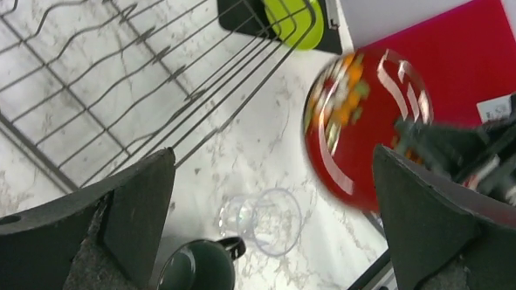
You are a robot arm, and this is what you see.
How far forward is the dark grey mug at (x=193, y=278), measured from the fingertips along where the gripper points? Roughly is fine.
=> 0.03 m.
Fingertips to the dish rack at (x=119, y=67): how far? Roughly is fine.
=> 0.35 m.
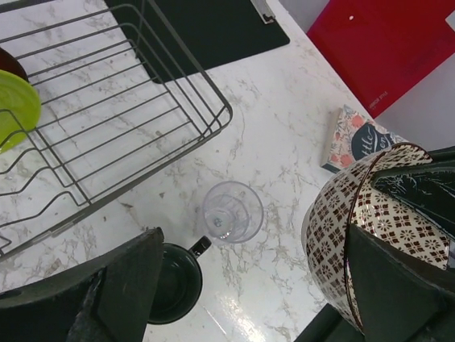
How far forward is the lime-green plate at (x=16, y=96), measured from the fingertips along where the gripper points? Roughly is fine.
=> 0.23 m.
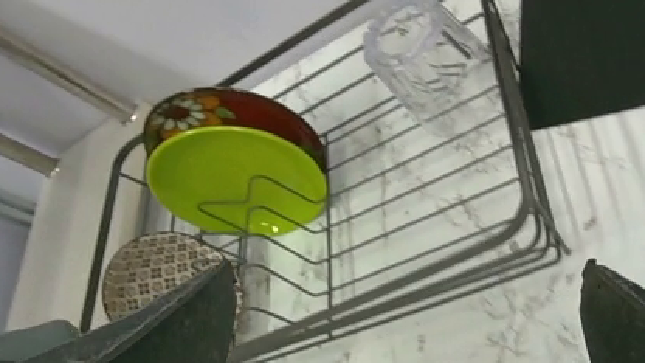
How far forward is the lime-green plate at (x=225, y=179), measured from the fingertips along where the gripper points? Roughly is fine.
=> 0.26 m.
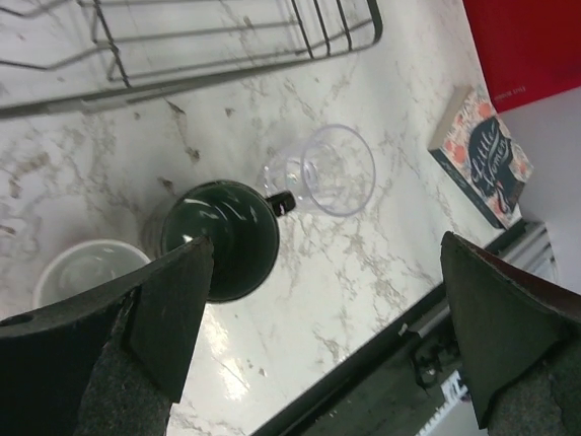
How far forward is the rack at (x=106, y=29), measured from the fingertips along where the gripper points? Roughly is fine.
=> 0.24 m.
